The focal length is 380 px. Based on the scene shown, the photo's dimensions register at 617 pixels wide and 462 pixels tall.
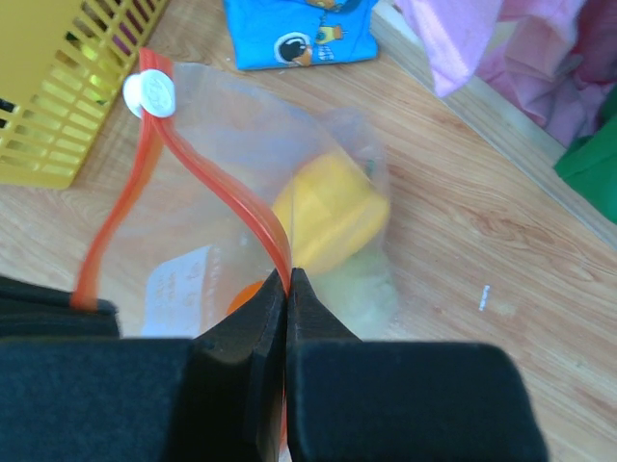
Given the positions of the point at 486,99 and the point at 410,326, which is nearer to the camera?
the point at 486,99

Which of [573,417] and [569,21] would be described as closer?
[569,21]

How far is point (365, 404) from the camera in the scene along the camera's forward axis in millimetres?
30

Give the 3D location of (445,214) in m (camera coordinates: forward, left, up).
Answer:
(0.384, -0.144, 0.015)

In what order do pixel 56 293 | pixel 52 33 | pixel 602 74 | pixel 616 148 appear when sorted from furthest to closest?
1. pixel 602 74
2. pixel 52 33
3. pixel 616 148
4. pixel 56 293

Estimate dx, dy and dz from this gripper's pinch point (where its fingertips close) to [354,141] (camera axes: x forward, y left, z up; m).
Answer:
(0.244, -0.057, 0.111)

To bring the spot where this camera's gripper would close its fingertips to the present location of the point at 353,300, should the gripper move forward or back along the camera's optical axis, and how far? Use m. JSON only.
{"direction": "forward", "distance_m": 0.223}

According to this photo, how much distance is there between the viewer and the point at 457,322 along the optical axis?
373 millimetres

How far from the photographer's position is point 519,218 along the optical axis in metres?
0.377

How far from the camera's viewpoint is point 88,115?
0.392 meters

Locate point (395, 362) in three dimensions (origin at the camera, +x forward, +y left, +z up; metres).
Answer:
(0.032, -0.008, -0.012)

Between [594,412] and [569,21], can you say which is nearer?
[569,21]

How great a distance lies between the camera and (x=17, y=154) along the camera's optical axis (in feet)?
1.099

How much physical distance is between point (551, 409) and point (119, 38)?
571mm

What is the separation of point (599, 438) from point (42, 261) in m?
0.600

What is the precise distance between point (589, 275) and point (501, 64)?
228 mm

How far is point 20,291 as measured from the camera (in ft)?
0.496

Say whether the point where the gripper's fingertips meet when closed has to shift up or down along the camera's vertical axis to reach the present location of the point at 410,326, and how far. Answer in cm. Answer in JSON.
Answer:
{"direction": "down", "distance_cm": 8.0}

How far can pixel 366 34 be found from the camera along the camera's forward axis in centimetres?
39.9

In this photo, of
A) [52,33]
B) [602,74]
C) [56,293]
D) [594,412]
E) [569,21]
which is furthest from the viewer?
[594,412]

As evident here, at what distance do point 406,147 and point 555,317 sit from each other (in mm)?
224

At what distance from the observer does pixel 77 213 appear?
0.420 metres

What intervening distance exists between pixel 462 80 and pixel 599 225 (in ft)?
0.884

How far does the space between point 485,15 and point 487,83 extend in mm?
239

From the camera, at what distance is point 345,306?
14.63 inches

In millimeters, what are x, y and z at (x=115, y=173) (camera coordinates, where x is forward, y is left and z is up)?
(421, 215, 62)

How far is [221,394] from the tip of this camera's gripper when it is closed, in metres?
0.104
